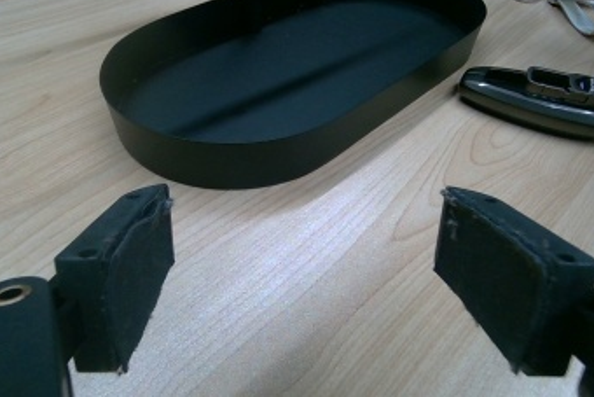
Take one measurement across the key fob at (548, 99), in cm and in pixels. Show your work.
Actual span: about 3.6 cm
Opposite edges: (543, 128), (554, 69)
Span in the image = sqrt((554 - 543)^2 + (128 - 69)^2) = 60 px
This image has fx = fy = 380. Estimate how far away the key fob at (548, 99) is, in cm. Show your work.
Depth = focal length * actual span / span in the image = 380 * 3.6 / 60 = 22.8 cm
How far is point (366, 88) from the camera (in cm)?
25.4
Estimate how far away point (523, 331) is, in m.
0.069
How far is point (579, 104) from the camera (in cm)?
21.5
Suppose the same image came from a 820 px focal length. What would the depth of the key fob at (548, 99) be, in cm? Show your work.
Depth = focal length * actual span / span in the image = 820 * 3.6 / 60 = 49.2 cm
